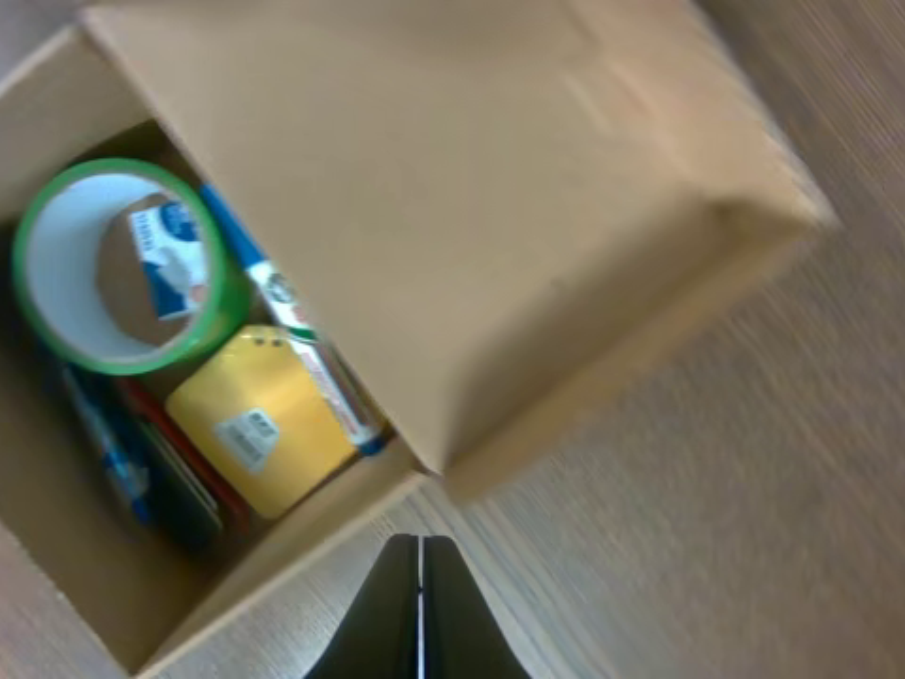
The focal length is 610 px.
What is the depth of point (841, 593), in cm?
30.9
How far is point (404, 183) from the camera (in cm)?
20.3
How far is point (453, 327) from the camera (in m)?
0.206
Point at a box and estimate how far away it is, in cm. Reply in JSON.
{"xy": [502, 168], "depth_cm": 20.3}
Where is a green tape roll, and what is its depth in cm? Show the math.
Location: (104, 185)
Edge pixels: (65, 172), (173, 363)
Size in the image = sqrt((173 - 65)**2 + (363 - 172)**2) = 219 px
Physical size ~ 8.9 cm
Distance = focal length * physical size / size in the image = 610 * 8.9 / 219 = 24.8 cm
